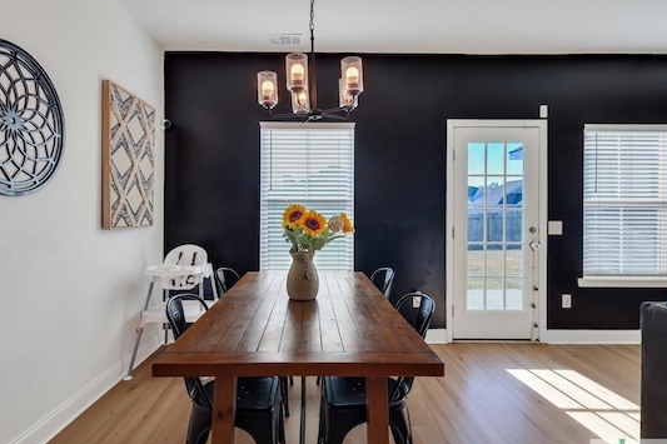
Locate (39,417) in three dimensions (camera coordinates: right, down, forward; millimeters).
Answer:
(-1574, 1045, 2071)

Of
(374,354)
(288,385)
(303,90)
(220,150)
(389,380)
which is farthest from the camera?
(220,150)

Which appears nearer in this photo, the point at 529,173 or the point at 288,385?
the point at 288,385

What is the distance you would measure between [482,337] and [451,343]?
12.5 inches

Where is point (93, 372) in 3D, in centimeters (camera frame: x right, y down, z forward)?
(-160, 100, 260)

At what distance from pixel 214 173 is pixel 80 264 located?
1606 millimetres

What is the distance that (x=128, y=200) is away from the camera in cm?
301

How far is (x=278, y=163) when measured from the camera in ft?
12.7

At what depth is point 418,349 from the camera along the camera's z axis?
131 centimetres

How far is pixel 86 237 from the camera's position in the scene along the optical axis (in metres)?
2.55

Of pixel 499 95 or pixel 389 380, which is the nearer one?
pixel 389 380

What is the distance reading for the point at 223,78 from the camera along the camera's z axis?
3818mm

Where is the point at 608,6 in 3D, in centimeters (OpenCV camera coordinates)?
(204, -160, 309)

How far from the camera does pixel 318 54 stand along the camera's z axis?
3852mm

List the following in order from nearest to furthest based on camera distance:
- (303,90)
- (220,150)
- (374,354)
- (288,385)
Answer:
(374,354) → (303,90) → (288,385) → (220,150)

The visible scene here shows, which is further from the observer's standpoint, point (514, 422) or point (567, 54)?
point (567, 54)

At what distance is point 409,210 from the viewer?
3.92 m

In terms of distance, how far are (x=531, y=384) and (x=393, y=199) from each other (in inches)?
74.7

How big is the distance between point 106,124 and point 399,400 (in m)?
2.56

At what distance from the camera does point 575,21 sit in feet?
10.9

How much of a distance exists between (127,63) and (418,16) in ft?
7.54

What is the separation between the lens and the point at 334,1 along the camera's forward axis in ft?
9.61

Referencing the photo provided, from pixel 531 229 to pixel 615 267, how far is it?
35.3 inches
